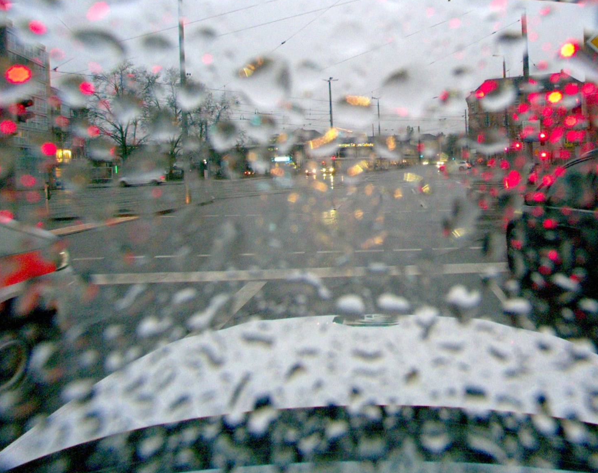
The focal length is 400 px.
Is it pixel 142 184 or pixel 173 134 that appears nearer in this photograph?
pixel 142 184

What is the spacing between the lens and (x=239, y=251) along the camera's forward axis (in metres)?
7.59

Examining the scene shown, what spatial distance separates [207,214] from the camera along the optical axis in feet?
44.8

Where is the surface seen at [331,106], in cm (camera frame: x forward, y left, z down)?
(5481, -469, -1827)

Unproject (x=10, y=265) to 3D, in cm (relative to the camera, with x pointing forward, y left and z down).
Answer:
(284, 176, 14)

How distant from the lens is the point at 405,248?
721 centimetres

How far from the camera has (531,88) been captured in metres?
8.84

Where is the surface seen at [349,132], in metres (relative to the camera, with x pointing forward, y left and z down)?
(55.03, -7.28, -14.61)

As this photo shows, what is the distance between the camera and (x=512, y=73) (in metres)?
8.92

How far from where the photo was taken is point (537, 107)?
29.3ft

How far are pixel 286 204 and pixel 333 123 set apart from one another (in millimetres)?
41646

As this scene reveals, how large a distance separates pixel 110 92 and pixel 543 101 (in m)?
10.9

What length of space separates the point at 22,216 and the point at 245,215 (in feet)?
34.7

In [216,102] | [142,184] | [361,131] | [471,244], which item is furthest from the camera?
[216,102]

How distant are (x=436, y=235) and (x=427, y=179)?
2273cm

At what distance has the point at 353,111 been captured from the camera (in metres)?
54.3

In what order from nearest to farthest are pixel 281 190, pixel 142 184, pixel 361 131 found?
pixel 281 190
pixel 142 184
pixel 361 131

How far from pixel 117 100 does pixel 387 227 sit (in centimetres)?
745

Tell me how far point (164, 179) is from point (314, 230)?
1528 inches

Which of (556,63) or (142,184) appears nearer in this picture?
(556,63)

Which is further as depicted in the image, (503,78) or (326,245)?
(503,78)

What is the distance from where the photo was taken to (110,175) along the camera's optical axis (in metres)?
80.0

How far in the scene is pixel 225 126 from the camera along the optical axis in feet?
248
